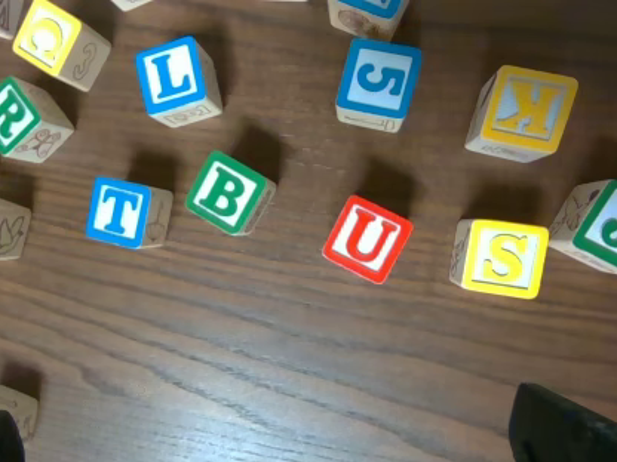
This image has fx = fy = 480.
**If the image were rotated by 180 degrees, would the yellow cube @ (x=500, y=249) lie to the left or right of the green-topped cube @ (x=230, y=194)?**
left

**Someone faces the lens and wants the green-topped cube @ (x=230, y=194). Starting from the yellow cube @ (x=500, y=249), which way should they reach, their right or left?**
right

